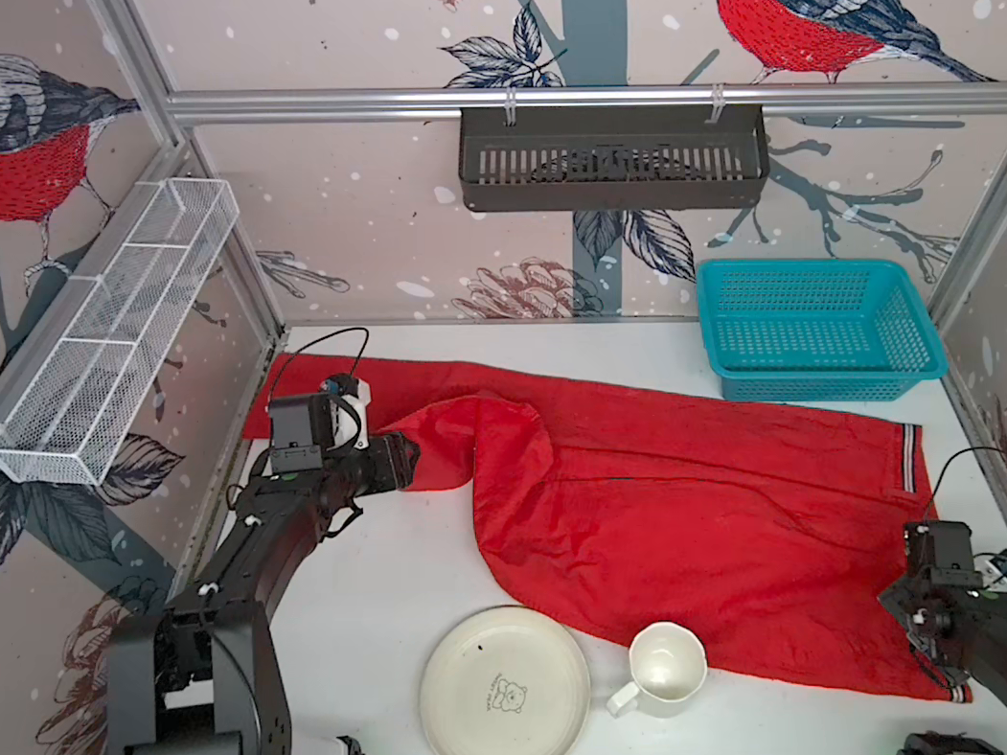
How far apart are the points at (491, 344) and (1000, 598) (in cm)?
88.0
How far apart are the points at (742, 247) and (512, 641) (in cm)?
73.4
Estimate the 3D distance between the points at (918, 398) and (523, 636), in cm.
71.5
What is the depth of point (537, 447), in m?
0.978
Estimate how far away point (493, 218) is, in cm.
114.9
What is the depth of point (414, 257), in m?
1.208
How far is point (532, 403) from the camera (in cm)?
100.9
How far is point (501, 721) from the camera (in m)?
0.818
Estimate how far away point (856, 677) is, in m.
0.826
